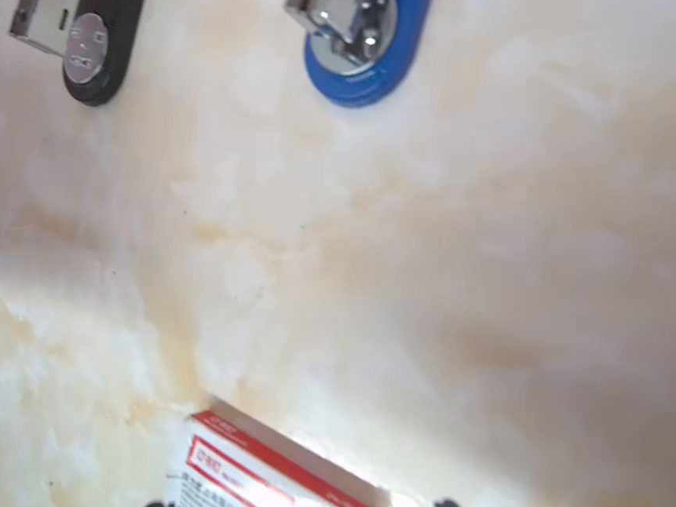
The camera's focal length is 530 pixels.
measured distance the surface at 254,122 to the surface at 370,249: 6.3 centimeters.
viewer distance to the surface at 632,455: 13.2 centimeters.
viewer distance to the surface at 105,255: 21.9 centimeters.
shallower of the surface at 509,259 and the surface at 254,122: The surface at 509,259.
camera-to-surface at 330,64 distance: 16.2 centimeters.
